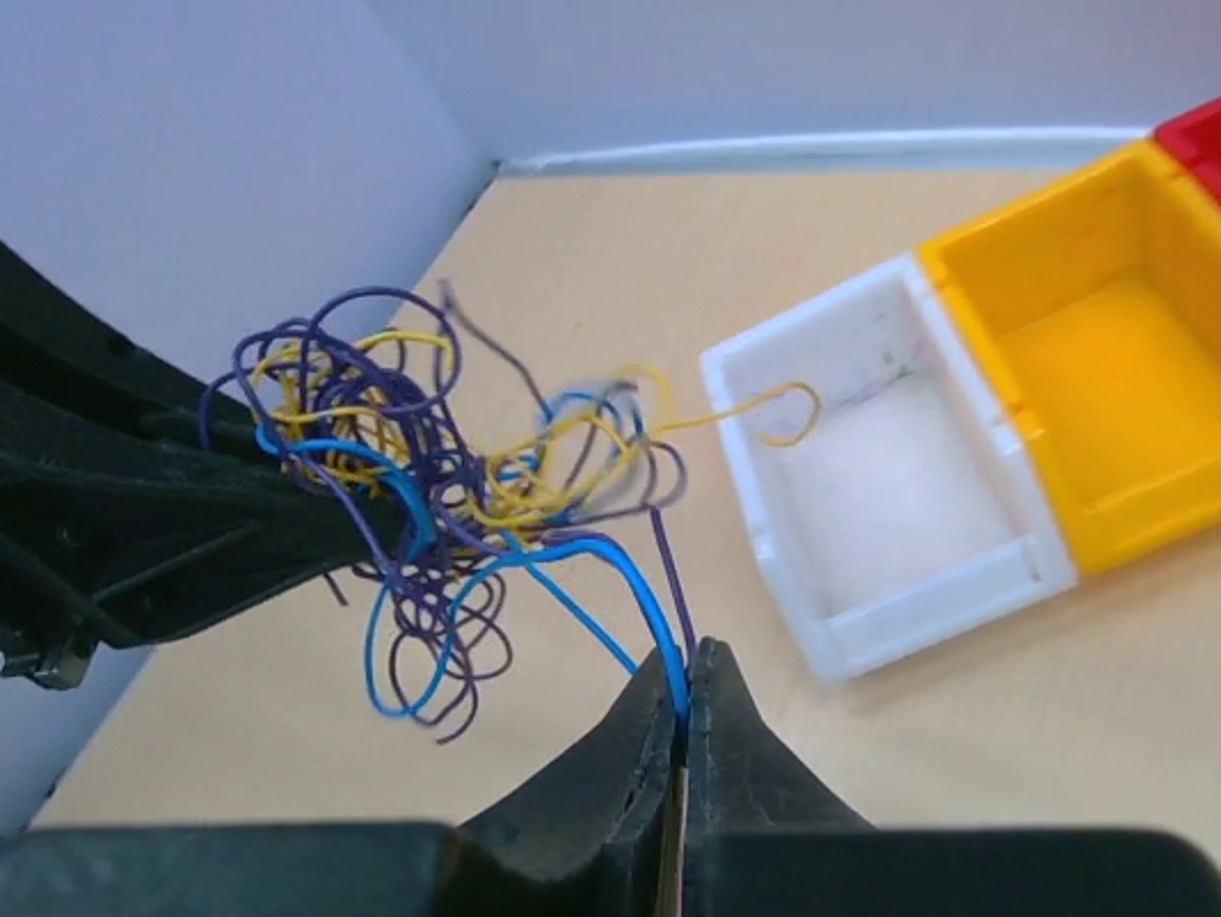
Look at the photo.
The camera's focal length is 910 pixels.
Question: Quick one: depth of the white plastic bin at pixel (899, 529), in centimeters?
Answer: Roughly 45.4 centimeters.

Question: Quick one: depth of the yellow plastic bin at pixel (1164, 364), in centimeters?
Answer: Roughly 43.9 centimeters.

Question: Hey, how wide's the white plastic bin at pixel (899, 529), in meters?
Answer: Roughly 0.116 meters.

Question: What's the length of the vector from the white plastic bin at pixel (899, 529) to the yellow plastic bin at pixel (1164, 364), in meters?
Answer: Roughly 0.151 meters.

